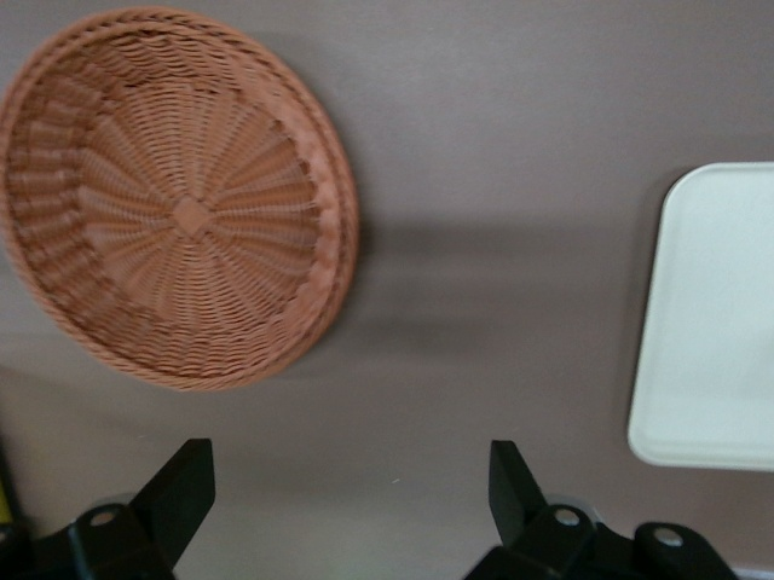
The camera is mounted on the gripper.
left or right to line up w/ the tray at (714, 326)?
Right, judging by the image.
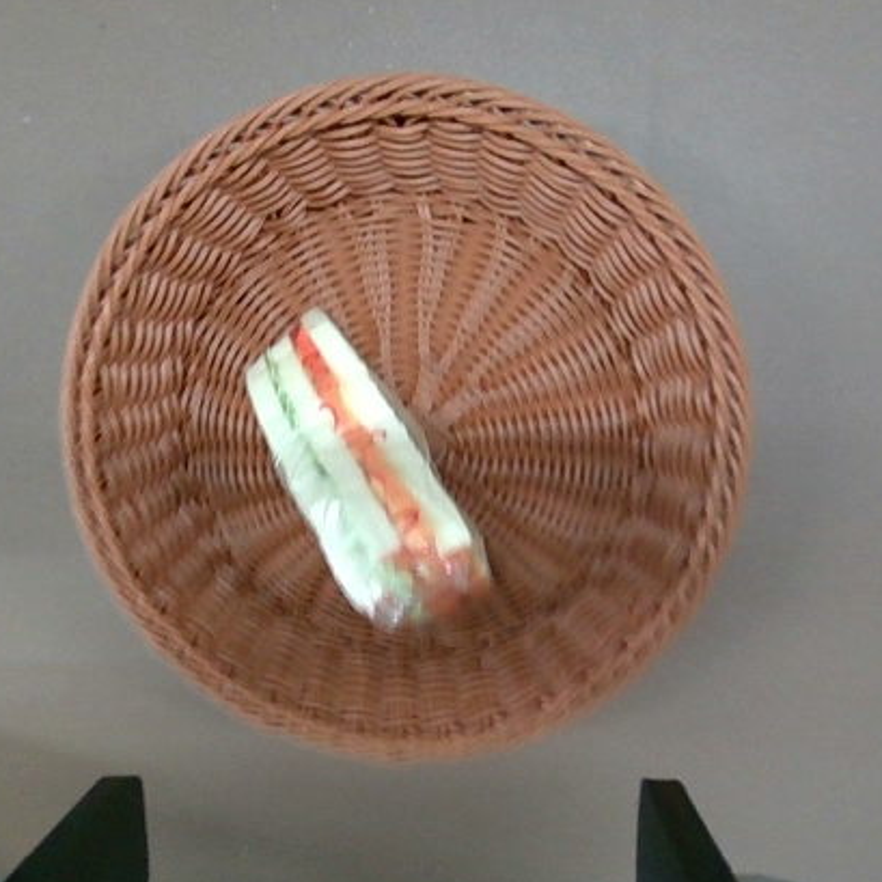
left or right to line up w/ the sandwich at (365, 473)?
Left, judging by the image.
